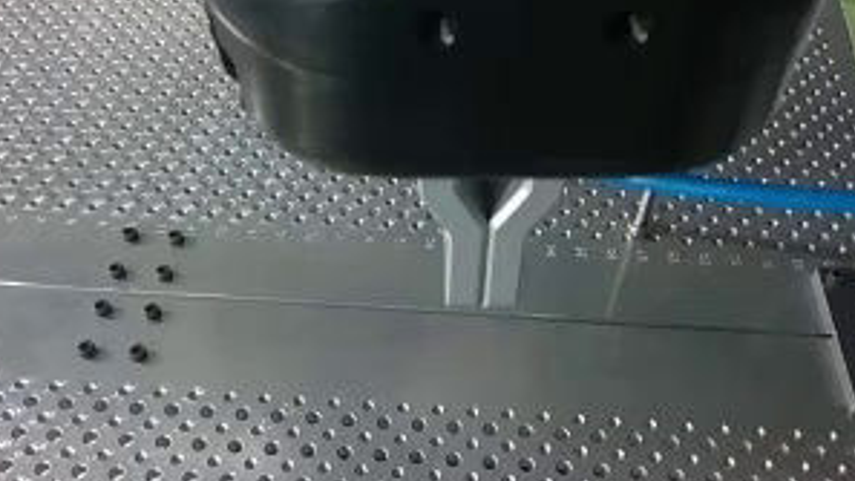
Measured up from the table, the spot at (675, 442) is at 0.0 centimetres.
